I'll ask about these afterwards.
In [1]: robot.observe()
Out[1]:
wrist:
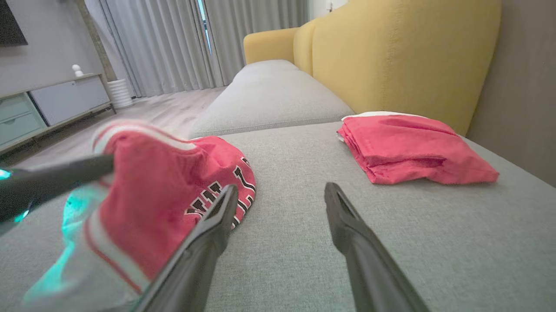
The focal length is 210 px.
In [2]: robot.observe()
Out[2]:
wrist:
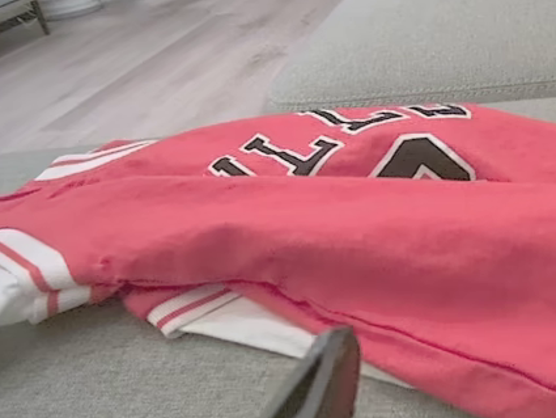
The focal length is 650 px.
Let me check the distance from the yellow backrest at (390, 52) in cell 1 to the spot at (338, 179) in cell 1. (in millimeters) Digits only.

450

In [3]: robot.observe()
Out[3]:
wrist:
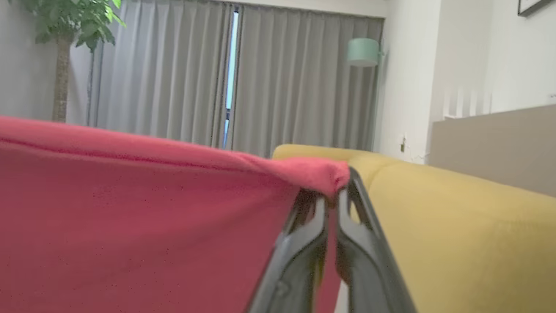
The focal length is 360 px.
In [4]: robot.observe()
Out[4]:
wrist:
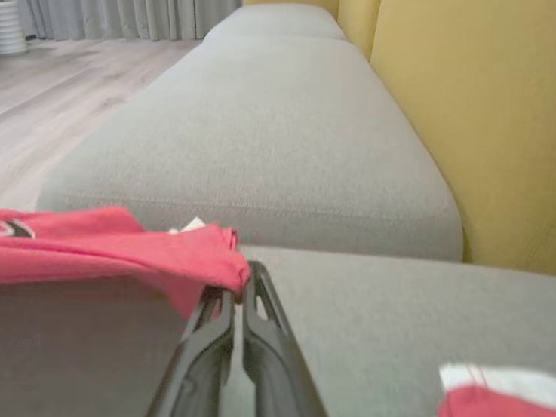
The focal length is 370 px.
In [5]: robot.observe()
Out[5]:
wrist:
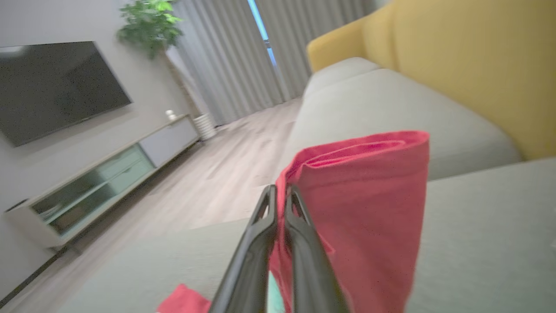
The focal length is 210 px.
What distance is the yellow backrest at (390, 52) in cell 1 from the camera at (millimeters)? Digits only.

528

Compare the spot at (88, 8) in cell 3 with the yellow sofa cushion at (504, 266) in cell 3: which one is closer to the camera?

yellow sofa cushion at (504, 266) in cell 3

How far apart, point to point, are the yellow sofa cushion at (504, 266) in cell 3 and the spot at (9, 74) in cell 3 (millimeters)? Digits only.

3560

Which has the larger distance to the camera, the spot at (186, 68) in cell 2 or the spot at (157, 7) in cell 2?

spot at (157, 7) in cell 2

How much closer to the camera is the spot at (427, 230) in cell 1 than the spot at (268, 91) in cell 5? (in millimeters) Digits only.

3389

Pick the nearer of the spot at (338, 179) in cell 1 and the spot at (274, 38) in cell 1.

spot at (338, 179) in cell 1

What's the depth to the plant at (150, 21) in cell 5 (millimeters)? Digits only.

2582

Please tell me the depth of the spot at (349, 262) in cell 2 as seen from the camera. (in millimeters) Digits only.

223

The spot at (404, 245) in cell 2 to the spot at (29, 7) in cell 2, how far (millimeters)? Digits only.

3268

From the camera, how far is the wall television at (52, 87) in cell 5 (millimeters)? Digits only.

1725

